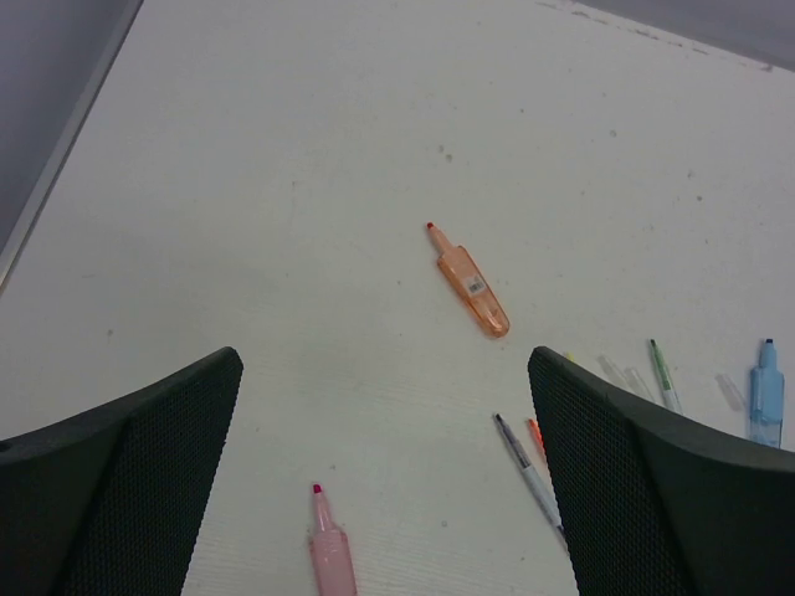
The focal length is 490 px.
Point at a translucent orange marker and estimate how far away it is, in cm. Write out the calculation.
Position in the image: (456, 263)
Opposite edges: (429, 222), (504, 335)
Size in pixels = sqrt((504 - 429)^2 + (335 - 222)^2) = 136 px
Real size ≈ 11.4 cm
Distance = focal length * real size / size in pixels = 490 * 11.4 / 136 = 41.1 cm
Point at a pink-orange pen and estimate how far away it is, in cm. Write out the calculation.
Position in the image: (329, 549)
Opposite edges: (310, 545), (346, 537)
Size in pixels = sqrt((346 - 310)^2 + (545 - 537)^2) = 37 px
Real size ≈ 2.5 cm
Distance = focal length * real size / size in pixels = 490 * 2.5 / 37 = 33.1 cm
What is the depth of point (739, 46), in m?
0.56
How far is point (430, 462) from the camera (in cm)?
36.8
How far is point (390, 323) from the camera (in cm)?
39.3
